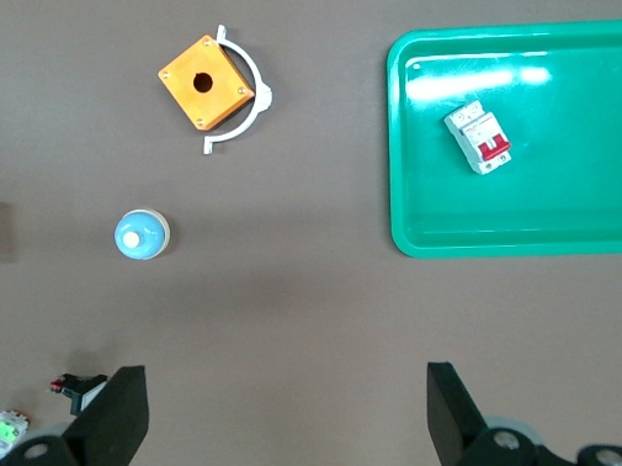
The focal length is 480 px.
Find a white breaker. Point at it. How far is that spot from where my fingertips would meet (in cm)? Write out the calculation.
Where the fingertips would meet: pixel (287, 372), depth: about 16.4 cm
White breaker: pixel (476, 128), depth: about 50.7 cm
Forward = object depth - fingertip depth = 50.7 - 16.4 = 34.3 cm
Right of the fingertips: about 17.9 cm
Down from the fingertips: about -13.5 cm
Distance = sqrt(forward^2 + right^2 + down^2) = sqrt(34.3^2 + 17.9^2 + (-13.5)^2) = 41.0 cm
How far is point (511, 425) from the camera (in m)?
0.610
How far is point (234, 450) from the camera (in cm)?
63.9
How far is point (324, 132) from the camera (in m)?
0.576
